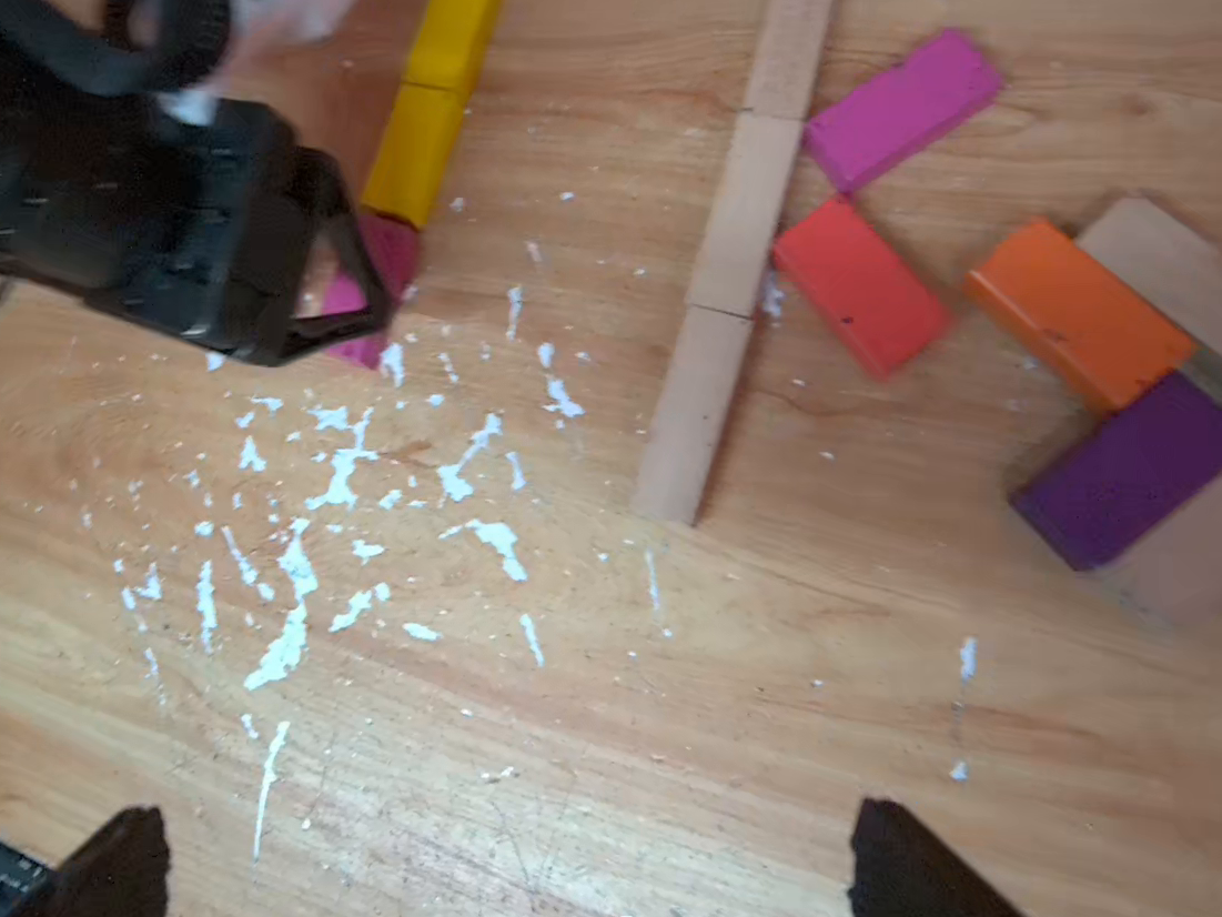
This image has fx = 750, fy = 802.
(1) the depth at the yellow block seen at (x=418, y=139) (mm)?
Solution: Somewhere near 338 mm.
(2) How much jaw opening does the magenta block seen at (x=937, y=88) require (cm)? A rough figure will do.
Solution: It's about 3 cm across.
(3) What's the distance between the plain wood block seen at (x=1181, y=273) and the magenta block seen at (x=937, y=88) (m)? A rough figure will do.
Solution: approx 0.10 m
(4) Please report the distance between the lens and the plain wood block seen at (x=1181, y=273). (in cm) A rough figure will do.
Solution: About 24 cm.
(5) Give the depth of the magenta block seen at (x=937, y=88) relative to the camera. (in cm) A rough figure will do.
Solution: 27 cm.
